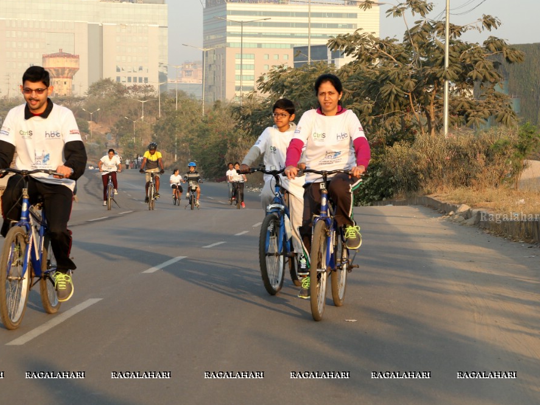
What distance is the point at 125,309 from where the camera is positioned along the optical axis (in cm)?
790

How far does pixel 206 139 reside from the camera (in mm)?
74924

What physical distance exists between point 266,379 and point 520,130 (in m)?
22.9

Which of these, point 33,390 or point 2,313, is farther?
point 2,313

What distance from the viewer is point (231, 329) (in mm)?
7048

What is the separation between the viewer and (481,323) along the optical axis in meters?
7.50

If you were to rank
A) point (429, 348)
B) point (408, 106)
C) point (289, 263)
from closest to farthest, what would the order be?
point (429, 348) → point (289, 263) → point (408, 106)

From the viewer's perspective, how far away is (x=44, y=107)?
7.23 m

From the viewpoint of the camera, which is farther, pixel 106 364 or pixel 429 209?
pixel 429 209

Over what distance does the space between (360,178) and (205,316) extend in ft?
5.94

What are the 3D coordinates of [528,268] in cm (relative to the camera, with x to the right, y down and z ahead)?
(322, 83, 1094)

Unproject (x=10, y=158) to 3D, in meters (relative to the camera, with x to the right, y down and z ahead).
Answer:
(-2.11, -0.36, 7.16)

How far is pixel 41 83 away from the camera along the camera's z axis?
7.16m

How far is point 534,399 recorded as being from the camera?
5.25 meters

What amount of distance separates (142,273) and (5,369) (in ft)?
15.2

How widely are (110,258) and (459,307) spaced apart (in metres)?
5.53

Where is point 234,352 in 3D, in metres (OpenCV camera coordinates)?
(-0.26, 1.07, 6.26)

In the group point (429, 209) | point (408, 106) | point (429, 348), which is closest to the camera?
point (429, 348)

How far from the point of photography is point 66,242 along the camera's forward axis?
7.31 metres

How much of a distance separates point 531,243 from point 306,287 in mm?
7036

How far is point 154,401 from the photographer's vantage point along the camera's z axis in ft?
16.8

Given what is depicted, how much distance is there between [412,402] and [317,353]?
123cm

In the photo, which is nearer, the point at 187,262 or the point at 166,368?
the point at 166,368
